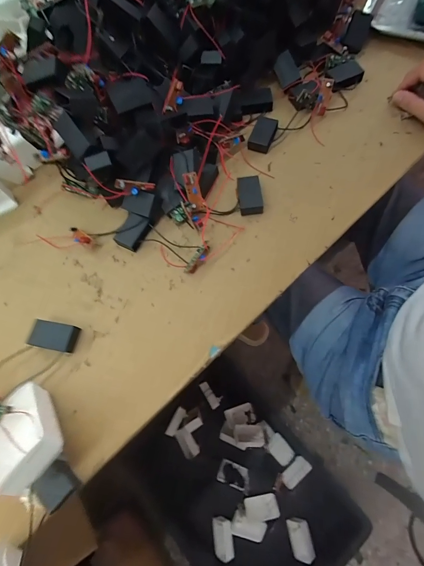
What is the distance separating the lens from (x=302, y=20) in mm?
413

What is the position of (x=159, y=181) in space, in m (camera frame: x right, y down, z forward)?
(-0.067, -0.132, 0.383)

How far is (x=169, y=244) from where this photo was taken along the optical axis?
1.211 ft

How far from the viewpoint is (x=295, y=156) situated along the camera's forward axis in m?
0.397

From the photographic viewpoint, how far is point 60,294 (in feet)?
1.229

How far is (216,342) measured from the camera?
33.8 centimetres

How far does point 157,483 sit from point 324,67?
1114 millimetres

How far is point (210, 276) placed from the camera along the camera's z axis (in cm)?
36.0

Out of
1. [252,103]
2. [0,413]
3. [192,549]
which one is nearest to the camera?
[0,413]

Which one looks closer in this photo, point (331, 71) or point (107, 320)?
point (107, 320)

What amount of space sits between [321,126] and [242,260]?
235 millimetres

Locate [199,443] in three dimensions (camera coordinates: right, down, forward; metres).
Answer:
(-0.036, 0.499, 0.983)

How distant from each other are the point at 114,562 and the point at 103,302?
0.754 m

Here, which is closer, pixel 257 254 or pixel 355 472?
pixel 257 254

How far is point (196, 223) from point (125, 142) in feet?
0.430

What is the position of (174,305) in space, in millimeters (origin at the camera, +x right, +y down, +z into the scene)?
(-43, 25, 354)

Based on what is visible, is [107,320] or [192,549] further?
[192,549]

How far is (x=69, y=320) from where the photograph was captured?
361mm

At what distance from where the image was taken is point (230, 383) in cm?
102.4

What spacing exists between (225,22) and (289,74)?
0.378 ft

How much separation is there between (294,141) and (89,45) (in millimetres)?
275

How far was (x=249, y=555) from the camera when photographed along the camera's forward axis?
0.897 meters

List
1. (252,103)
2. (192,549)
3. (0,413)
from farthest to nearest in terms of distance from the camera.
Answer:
(192,549), (252,103), (0,413)
